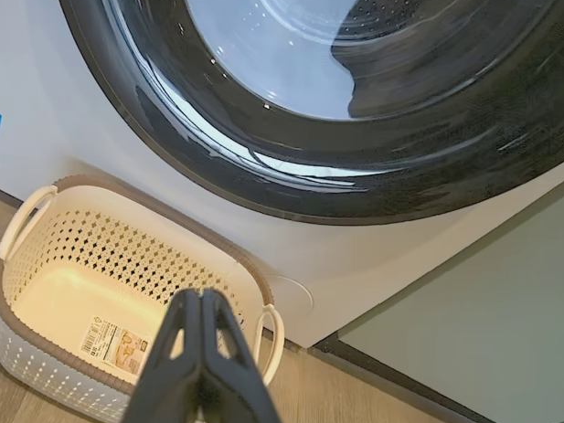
In terms of distance to the camera, which is greater: the spot at pixel x=361, y=348 or the basket at x=48, y=286?
My answer is the spot at pixel x=361, y=348.
The spot at pixel x=314, y=279 and the spot at pixel x=424, y=220: which one is nearer to the camera?
The closer one is the spot at pixel x=424, y=220.
Farther one, the spot at pixel x=117, y=397 or the spot at pixel x=483, y=305?
The spot at pixel x=483, y=305 is deeper.
What's the depth to the spot at pixel x=157, y=265 (cm)?
About 56.5 centimetres.
Let me know the depth of the spot at pixel x=30, y=379. I need it in cm.
Close to 40.8 centimetres.
What is the direct line distance between the spot at pixel x=157, y=265 and the basket at x=48, y=286 (cm)?
roughly 14.0 centimetres
What is the Euclidean distance between the spot at pixel x=424, y=220 and the spot at pixel x=314, y=279 (cm)?
Approximately 15.4 centimetres.
